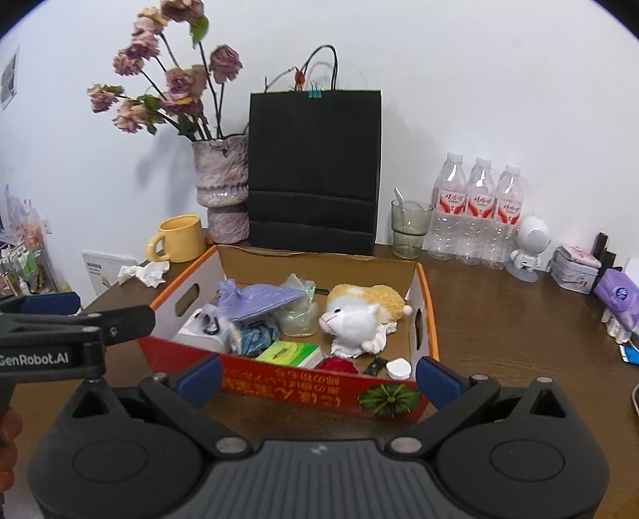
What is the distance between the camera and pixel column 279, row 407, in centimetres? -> 29.7
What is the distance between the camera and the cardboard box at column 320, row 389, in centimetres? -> 26.9
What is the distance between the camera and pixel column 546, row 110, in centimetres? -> 39.8
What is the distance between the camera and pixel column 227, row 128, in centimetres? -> 61.7
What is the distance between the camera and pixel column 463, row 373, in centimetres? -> 33.5
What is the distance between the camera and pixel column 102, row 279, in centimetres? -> 105.8
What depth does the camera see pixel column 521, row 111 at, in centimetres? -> 42.3
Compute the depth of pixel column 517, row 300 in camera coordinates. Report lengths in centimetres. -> 47.0
